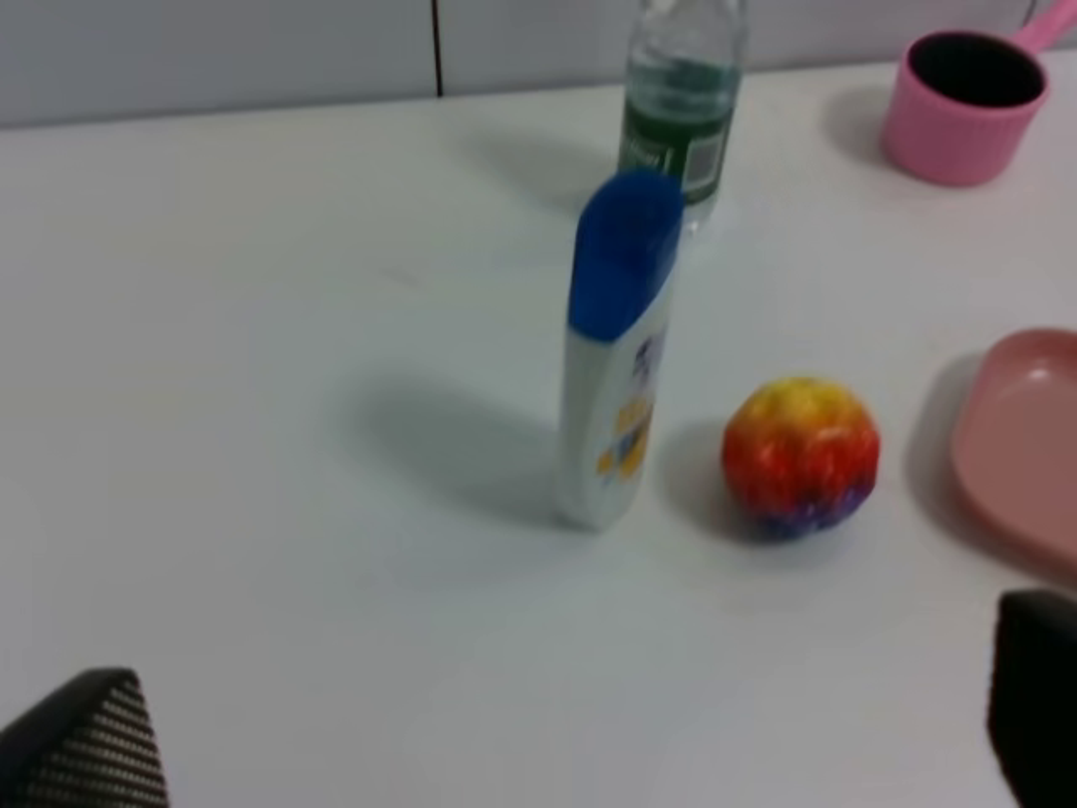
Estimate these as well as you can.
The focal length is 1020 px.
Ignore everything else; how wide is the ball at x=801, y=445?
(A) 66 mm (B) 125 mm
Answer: (A) 66 mm
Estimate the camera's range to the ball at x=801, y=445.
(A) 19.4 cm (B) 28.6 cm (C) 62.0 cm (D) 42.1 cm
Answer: (D) 42.1 cm
